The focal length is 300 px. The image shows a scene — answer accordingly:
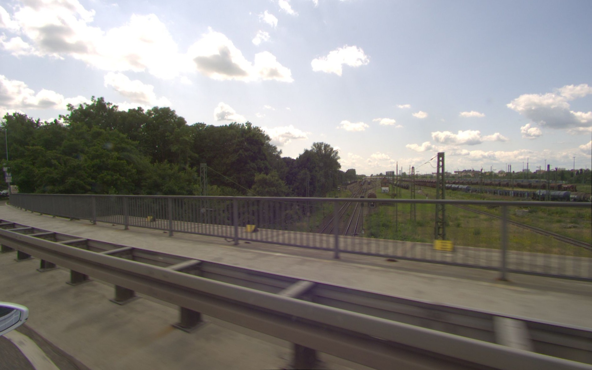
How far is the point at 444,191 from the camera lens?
1992cm

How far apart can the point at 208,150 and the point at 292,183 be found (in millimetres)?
22687

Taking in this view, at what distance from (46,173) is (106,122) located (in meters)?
25.2

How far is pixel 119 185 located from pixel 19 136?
14.6 meters

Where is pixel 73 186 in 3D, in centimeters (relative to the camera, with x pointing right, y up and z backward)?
(-2308, 45, -3134)

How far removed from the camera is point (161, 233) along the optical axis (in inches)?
318

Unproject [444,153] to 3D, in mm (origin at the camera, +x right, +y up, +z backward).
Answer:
(9692, 2347, -19803)

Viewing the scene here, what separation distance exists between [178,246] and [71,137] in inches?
1667

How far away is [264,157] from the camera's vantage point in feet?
240

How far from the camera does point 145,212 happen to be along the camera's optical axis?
8477mm

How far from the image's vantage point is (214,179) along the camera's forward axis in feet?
209

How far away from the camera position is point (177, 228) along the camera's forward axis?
8917 millimetres

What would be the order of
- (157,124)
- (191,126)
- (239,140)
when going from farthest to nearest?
1. (191,126)
2. (239,140)
3. (157,124)

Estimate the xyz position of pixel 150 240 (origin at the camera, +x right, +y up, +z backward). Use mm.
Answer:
(-3511, -1148, -7261)

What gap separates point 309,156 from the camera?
77311 mm

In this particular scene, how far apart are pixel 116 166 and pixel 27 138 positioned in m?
12.8

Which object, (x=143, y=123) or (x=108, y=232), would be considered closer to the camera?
(x=108, y=232)

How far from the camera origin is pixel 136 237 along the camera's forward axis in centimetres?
773

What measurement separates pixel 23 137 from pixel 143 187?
53.9ft

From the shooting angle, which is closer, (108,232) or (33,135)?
(108,232)

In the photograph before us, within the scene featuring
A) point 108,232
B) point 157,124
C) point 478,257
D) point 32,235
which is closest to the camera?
point 32,235

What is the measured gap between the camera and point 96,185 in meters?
36.9

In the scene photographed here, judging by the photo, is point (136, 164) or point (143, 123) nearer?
point (136, 164)
